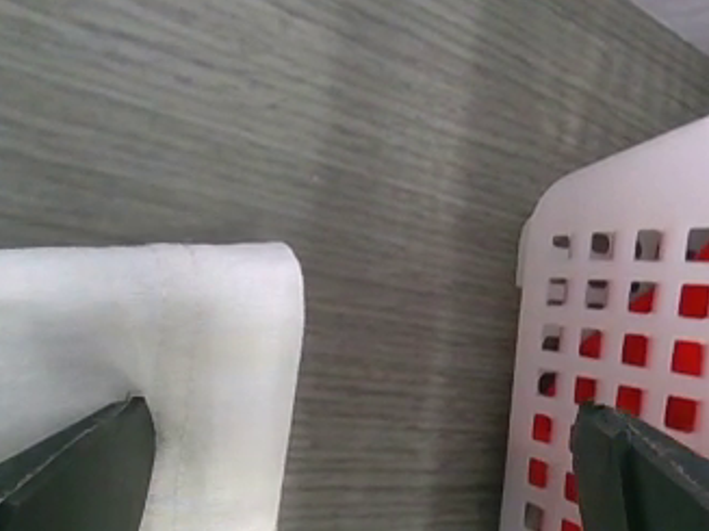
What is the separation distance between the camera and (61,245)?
144mm

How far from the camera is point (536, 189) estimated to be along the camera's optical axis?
219 millimetres

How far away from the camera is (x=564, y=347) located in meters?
0.190

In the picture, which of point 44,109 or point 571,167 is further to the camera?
point 571,167

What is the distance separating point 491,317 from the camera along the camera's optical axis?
211mm

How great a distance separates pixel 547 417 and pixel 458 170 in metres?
0.062

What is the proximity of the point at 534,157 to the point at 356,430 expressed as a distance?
85 millimetres

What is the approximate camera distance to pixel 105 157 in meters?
0.148

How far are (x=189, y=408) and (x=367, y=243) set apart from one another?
0.055 meters

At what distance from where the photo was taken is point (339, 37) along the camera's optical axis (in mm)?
178

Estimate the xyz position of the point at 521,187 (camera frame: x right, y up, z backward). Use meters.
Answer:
(0.042, 0.020, -0.216)

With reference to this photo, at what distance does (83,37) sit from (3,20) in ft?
0.042

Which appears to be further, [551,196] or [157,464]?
[551,196]

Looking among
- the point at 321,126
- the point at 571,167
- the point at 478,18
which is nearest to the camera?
the point at 321,126

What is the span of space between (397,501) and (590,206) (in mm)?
81

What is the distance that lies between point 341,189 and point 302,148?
13 millimetres

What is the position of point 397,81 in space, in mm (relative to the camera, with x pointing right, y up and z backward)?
(10, 40, -189)

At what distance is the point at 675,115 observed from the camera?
0.258 metres

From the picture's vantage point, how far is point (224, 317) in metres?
0.154

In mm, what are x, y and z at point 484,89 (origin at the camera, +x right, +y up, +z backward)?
(31, 42, -205)

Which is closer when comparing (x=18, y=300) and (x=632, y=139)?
(x=18, y=300)

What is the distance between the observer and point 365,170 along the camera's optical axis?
18.4 cm

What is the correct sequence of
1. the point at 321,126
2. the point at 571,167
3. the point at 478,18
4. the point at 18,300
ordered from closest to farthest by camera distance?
the point at 18,300, the point at 321,126, the point at 478,18, the point at 571,167
